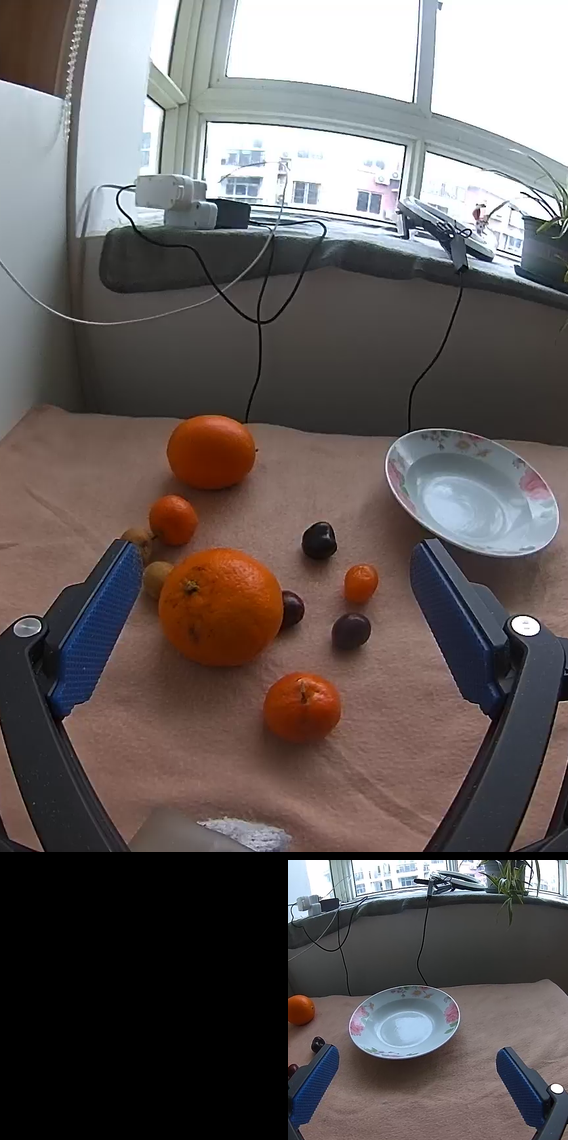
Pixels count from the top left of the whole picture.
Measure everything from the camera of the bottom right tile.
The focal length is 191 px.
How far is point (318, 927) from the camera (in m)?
0.488
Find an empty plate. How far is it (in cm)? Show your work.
Pixel: (366, 1014)
Edge pixels: (348, 1028), (460, 1017)
Apparent span = √((460 − 348)² + (1028 − 1017)²) = 113 px
Real span ≈ 17.7 cm
Distance from the camera = focal length × real span ÷ apparent span = 191 × 17.7 ÷ 113 = 29.9 cm
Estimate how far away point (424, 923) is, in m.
0.480
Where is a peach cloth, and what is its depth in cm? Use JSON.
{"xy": [430, 1107], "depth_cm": 19.2}
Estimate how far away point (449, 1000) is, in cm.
32.2
